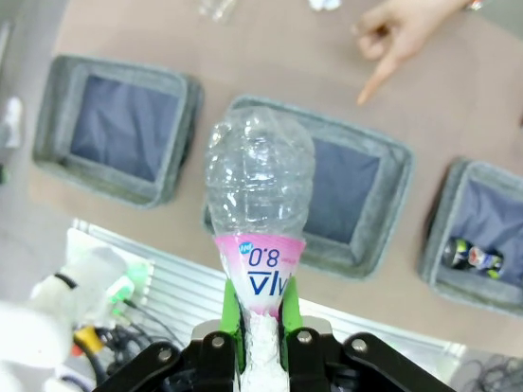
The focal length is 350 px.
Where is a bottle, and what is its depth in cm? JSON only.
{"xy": [261, 152], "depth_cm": 12.8}
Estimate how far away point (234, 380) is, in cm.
9.0
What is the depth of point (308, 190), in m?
0.136
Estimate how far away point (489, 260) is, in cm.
49.3
